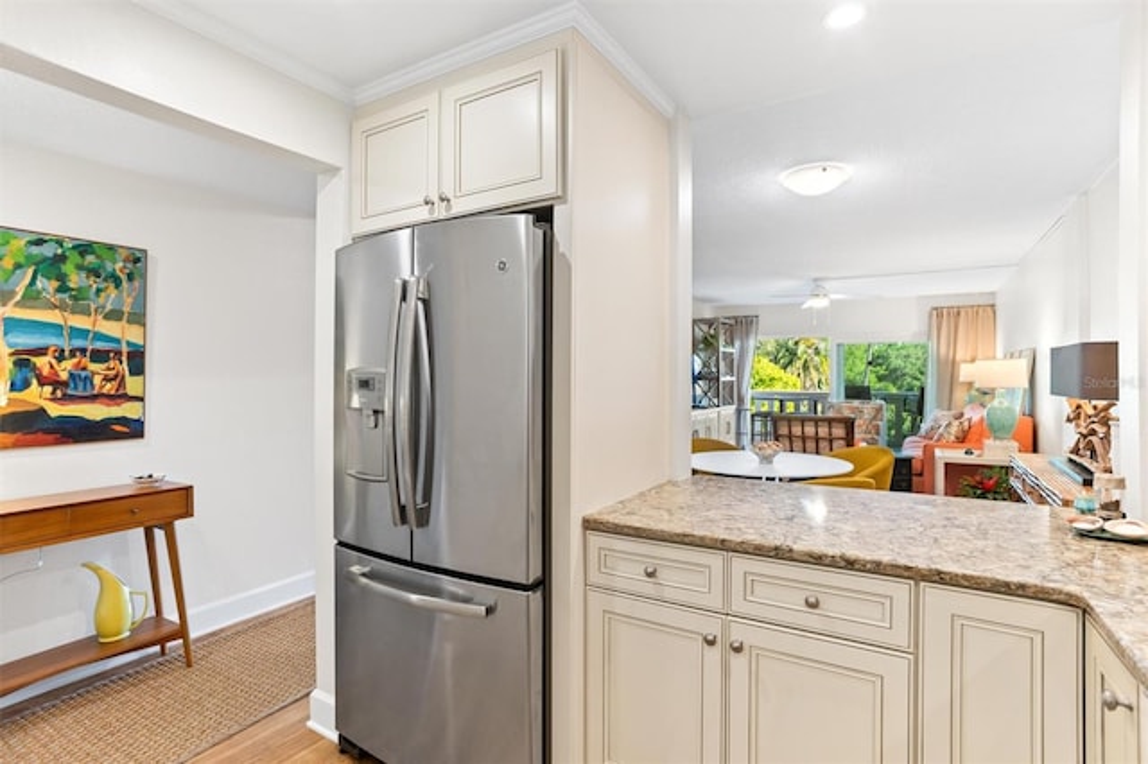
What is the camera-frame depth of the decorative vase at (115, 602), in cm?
258.0
